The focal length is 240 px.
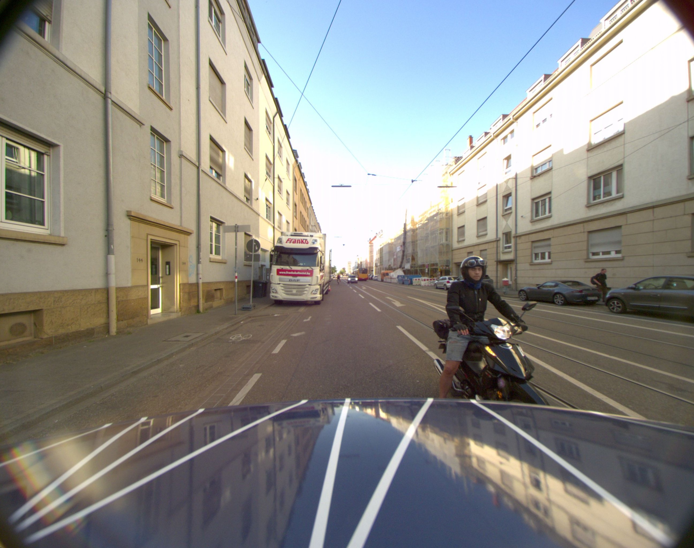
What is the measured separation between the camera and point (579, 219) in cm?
1488

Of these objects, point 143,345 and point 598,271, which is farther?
point 598,271

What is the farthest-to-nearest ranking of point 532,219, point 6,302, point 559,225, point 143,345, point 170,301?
point 532,219
point 559,225
point 170,301
point 143,345
point 6,302

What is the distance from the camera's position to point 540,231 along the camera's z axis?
17.6 meters

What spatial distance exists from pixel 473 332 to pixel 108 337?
7301 mm

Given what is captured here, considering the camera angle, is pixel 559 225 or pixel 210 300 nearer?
pixel 210 300

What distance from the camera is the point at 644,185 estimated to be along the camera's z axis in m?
11.7

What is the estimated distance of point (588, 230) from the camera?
14.3 meters

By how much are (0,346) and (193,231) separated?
18.7ft

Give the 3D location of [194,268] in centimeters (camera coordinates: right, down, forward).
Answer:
(-567, -29, 897)

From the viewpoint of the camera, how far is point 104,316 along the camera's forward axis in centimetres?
538

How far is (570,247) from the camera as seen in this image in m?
15.4

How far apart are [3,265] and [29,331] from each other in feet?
3.96

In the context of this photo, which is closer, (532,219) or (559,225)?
(559,225)

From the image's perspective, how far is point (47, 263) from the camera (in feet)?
14.5

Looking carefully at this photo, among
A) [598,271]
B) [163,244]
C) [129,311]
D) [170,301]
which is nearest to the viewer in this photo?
[129,311]

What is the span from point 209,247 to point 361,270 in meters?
48.9

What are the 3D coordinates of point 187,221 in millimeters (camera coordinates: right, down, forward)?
(-5640, -1919, 8561)

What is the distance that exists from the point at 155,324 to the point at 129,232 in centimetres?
261

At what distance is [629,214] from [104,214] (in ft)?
68.3

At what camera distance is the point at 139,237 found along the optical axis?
6481mm

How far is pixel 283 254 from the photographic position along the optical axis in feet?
37.9

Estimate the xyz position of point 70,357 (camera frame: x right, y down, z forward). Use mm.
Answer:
(-5247, 1522, 4598)
